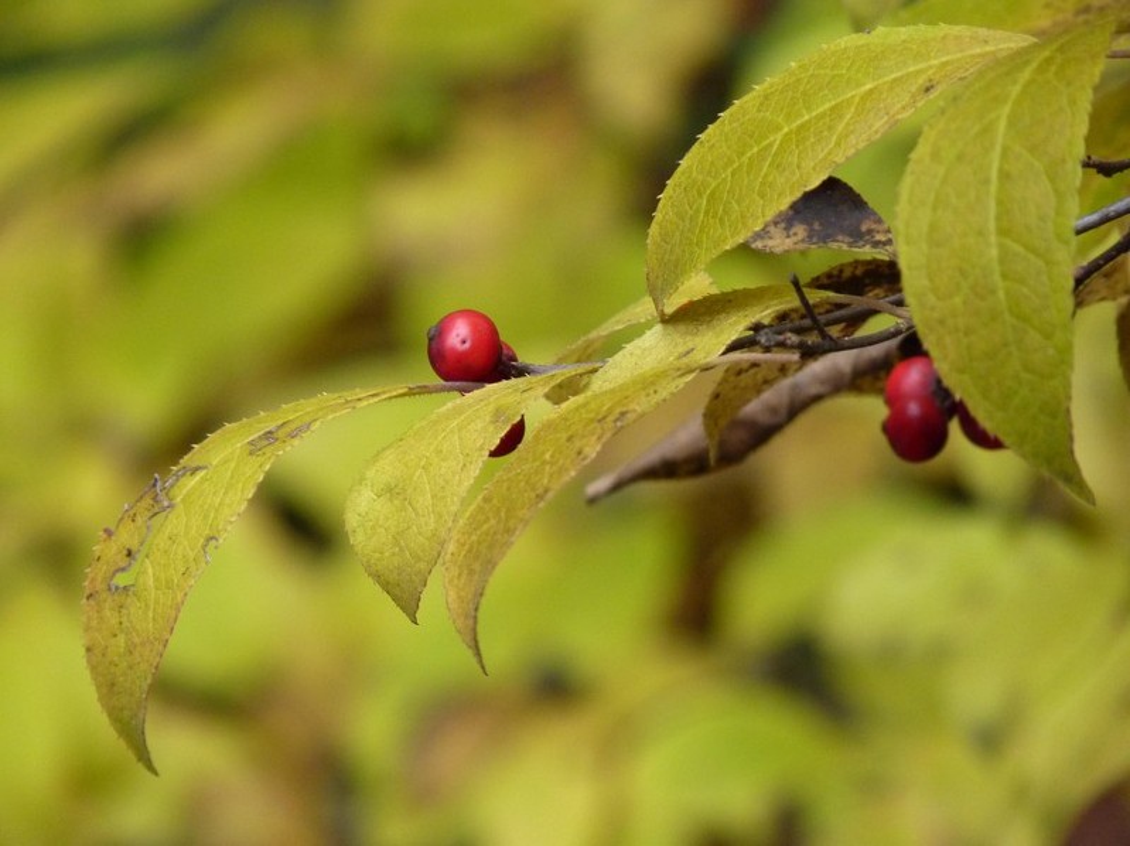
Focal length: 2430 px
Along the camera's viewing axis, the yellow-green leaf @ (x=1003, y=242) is 25cm out.
